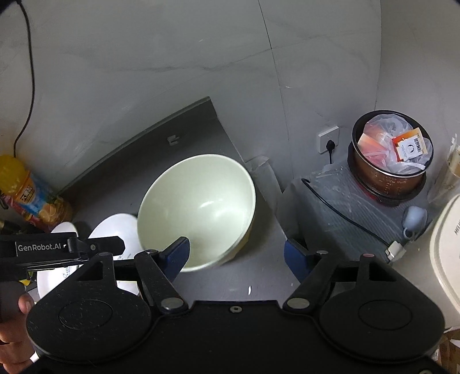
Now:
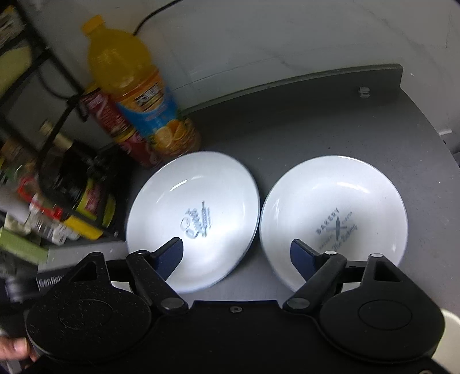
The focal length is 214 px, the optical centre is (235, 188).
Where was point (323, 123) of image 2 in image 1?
[134, 182]
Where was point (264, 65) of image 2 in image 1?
[91, 148]
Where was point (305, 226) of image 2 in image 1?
hidden
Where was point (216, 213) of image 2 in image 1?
hidden
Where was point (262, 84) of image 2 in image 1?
[97, 161]
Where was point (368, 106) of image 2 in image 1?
[174, 153]
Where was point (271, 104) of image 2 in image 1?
[108, 174]
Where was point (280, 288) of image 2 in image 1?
hidden
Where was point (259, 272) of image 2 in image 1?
hidden
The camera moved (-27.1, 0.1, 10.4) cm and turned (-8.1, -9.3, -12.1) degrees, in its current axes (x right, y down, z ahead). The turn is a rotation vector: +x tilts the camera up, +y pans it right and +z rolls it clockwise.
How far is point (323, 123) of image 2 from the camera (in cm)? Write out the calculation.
In image 1: (134, 182)
Lens distortion: too large to triangulate
Depth ~ 32.0 cm
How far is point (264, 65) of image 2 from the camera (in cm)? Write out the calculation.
In image 1: (91, 148)
Lens distortion: too large to triangulate
Depth ~ 31.0 cm
